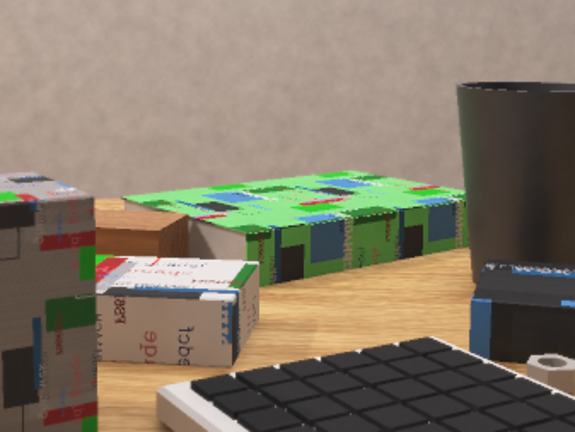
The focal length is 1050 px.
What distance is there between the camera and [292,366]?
409 mm

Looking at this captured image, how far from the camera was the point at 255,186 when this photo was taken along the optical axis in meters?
0.730

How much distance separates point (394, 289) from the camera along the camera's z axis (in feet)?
1.931

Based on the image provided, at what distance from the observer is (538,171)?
1.822 ft

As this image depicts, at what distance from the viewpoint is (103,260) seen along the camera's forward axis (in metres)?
0.519

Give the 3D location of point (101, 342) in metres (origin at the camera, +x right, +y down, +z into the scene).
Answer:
(-0.081, 0.055, 0.463)

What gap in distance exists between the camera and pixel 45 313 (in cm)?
34.9

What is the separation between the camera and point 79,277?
353 millimetres

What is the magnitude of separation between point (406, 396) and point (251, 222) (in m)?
0.245

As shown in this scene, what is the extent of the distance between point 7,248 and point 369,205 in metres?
0.354

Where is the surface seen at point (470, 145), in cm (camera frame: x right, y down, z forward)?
(10.1, -3.9, 57.7)

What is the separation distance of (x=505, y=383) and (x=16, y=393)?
0.175 metres

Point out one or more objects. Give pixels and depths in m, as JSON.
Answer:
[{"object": "nut", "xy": [553, 371], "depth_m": 0.426}, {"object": "book", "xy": [316, 222], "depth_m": 0.611}, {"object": "box", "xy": [174, 309], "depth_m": 0.455}]

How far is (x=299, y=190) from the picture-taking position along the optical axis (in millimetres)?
718
